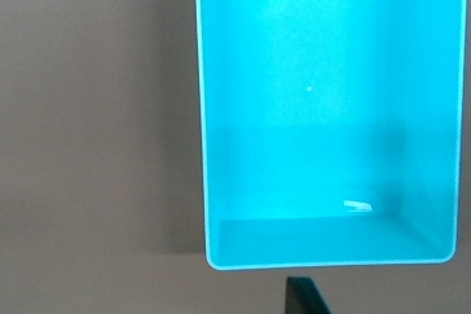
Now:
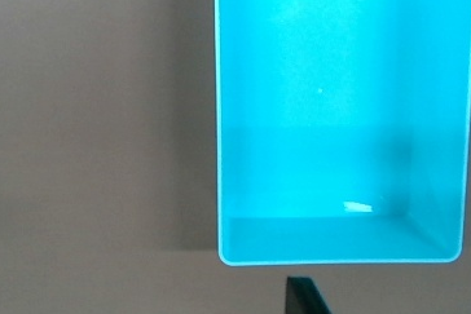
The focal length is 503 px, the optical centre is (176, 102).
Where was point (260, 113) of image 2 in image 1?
[248, 112]
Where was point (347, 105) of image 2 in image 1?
[337, 102]
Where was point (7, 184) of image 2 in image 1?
out of view
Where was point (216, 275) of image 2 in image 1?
[205, 280]
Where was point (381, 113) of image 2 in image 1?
[371, 110]
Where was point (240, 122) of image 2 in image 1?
[227, 122]
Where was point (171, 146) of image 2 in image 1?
[158, 148]
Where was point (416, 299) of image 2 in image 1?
[411, 299]
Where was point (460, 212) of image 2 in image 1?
[452, 211]
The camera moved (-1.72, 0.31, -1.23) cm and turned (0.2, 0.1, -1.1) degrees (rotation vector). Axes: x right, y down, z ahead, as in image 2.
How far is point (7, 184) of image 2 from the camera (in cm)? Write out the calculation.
Same point in image 1: out of view, so can't triangulate
Depth by eye ≈ 60.1 cm
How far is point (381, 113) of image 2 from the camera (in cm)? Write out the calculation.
Same point in image 1: (371, 110)
Lens distortion: small
Corrected for the turn = (371, 110) rotated by (-0.2, -0.1, 1.1) degrees = (370, 115)
Disparity in x = 370 - 381 = -11 px
Pixels from centre = 370 - 176 = 194 px
Depth = (focal length · move right - pixels from centre · move ahead) / disparity = (503 · (-1.72) - 194 · (-1.23)) / (-11) = (-865.16 - (-238.62)) / (-11) = -626.54 / (-11) = 57.0 cm
